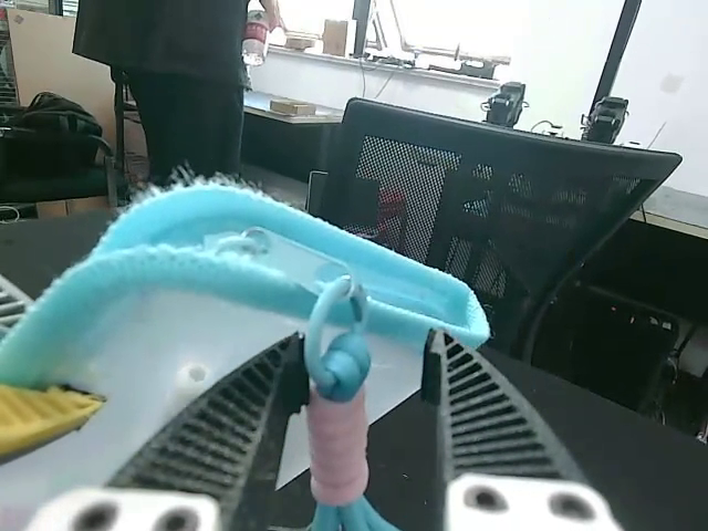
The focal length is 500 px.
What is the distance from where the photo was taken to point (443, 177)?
1.913ft

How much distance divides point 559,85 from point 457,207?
1658mm

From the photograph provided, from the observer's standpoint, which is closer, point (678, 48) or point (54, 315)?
point (54, 315)

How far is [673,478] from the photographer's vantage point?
1.114 feet

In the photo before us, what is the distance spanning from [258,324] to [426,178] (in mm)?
478

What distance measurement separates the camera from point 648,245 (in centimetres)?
114.8

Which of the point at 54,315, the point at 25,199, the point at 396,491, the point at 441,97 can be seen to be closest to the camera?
the point at 54,315

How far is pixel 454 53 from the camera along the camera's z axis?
2.301 meters

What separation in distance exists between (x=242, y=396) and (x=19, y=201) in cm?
174.2

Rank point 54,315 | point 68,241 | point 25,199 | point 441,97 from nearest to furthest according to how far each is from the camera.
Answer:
point 54,315, point 68,241, point 25,199, point 441,97

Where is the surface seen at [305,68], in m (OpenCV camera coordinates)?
(-0.218, -1.017, 2.666)

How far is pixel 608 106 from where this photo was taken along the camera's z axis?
1.122 metres

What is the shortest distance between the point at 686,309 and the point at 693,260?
4.51 inches

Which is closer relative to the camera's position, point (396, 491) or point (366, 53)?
point (396, 491)

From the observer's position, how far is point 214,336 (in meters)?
0.132

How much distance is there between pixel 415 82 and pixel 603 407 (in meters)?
2.207

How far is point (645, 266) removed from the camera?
1165mm

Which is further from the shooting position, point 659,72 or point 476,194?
point 659,72

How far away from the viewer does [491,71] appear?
86.64 inches

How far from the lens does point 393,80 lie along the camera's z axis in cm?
244.9

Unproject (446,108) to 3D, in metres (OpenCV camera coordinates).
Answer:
(0.459, -0.696, 2.319)

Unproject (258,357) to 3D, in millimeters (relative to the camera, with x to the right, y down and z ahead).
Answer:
(-21, 23, 119)

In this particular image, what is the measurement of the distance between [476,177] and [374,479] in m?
0.386
